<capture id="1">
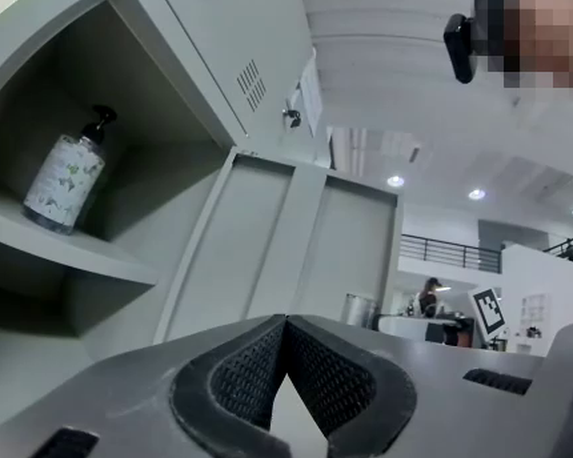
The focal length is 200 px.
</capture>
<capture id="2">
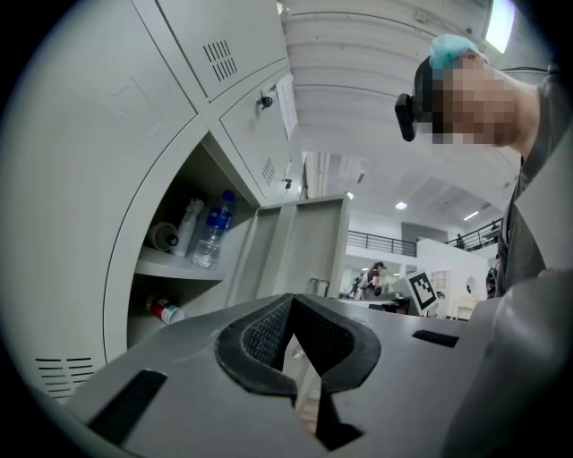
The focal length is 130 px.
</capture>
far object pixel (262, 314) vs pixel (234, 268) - Pixel (234, 268).
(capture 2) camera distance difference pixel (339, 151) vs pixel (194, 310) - 1.1 m.
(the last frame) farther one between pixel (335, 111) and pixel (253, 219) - Pixel (335, 111).
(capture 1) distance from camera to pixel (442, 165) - 3.9 m.
